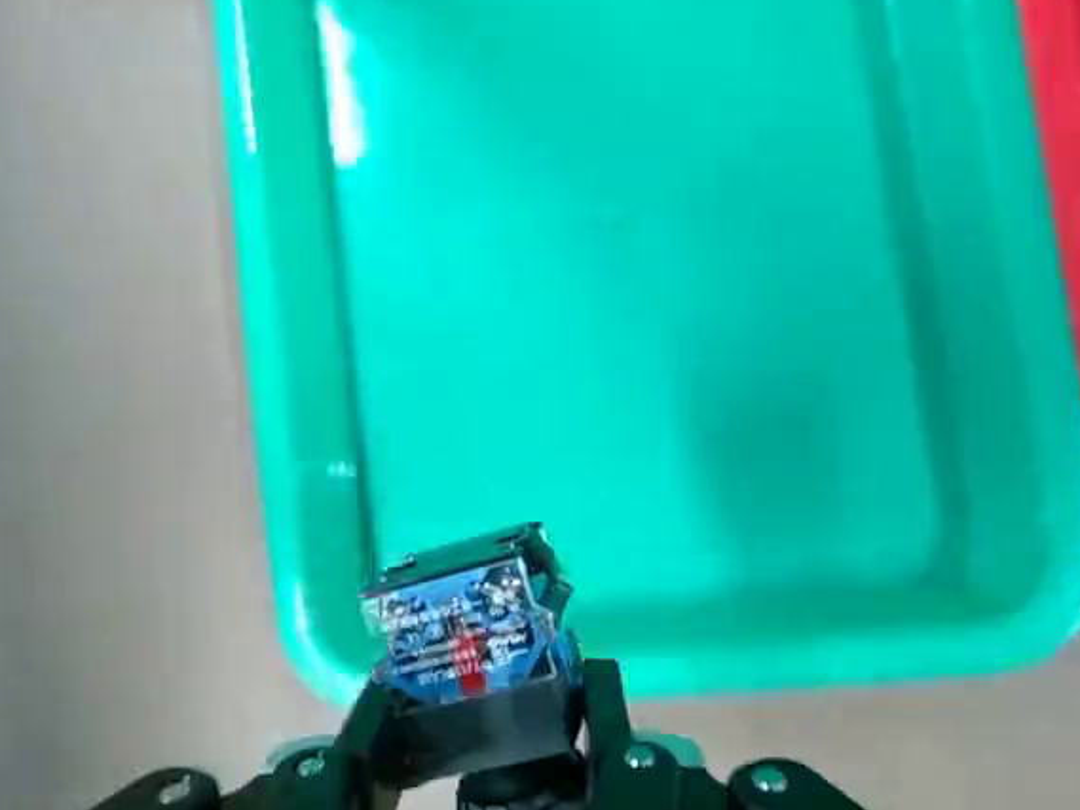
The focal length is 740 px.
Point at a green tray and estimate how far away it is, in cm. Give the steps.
Location: (672, 338)
Endpoints: (247, 348), (1063, 294)
Apparent size = √((1063 − 247)² + (348 − 294)²) = 818 px
Real size ≈ 26.6 cm
Distance from the camera = focal length × real size ÷ apparent size = 740 × 26.6 ÷ 818 = 24.1 cm
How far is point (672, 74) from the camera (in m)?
0.27
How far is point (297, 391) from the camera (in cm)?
27.0
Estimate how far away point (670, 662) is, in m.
0.23
